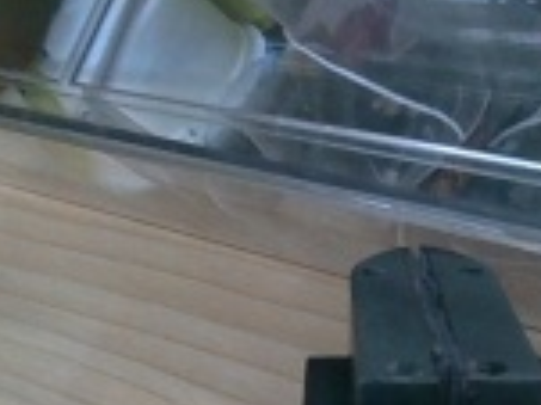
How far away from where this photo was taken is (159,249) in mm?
229

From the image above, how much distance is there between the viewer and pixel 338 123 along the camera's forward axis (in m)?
0.14

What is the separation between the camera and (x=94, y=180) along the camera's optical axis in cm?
22.5

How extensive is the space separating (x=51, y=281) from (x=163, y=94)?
8.7cm

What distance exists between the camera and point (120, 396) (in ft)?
0.63

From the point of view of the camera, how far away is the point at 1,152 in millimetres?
241

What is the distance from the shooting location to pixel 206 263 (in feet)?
0.72

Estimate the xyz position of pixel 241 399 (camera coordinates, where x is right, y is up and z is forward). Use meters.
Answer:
(-0.006, -0.047, 0.183)

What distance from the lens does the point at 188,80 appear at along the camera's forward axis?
17.4 centimetres

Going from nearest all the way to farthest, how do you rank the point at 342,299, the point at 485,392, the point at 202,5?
1. the point at 485,392
2. the point at 202,5
3. the point at 342,299

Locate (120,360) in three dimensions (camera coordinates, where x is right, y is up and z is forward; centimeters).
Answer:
(-3.8, -4.1, 20.2)

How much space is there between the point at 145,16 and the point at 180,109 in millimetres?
21

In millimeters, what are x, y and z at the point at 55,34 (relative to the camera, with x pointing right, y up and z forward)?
(-47, 37, 184)

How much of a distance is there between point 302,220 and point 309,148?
0.04m

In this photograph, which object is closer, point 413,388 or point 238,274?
point 413,388

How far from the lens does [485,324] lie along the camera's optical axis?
8.8 cm

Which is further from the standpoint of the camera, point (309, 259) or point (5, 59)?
point (309, 259)

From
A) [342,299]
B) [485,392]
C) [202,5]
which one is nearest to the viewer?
[485,392]

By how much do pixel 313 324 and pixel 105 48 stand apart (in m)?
0.08

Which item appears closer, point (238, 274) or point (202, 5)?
point (202, 5)

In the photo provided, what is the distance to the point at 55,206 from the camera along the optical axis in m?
0.26

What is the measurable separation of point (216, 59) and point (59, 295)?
0.09m

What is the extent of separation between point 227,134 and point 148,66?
1.07 inches
